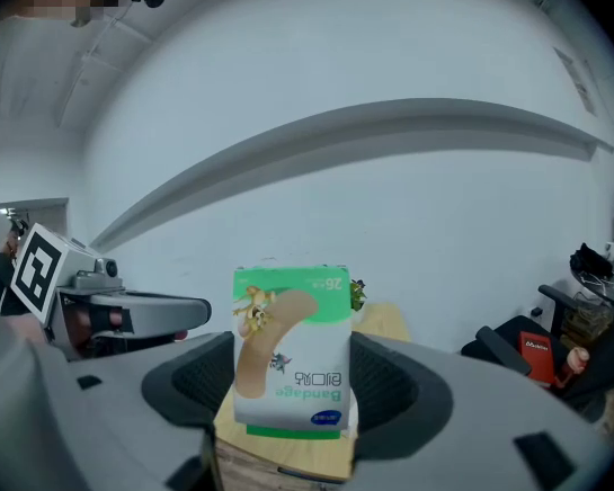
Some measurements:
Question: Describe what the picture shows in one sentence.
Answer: A gripper with dark pads holds an upside-down green and white bandage box above a light wooden surface, in a room with white walls.

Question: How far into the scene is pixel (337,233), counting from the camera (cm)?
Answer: About 70.9 cm

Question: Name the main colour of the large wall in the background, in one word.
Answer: White

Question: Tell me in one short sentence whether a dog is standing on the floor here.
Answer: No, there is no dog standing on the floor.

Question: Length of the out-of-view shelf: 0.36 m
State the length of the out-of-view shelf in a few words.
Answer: 0.36 m

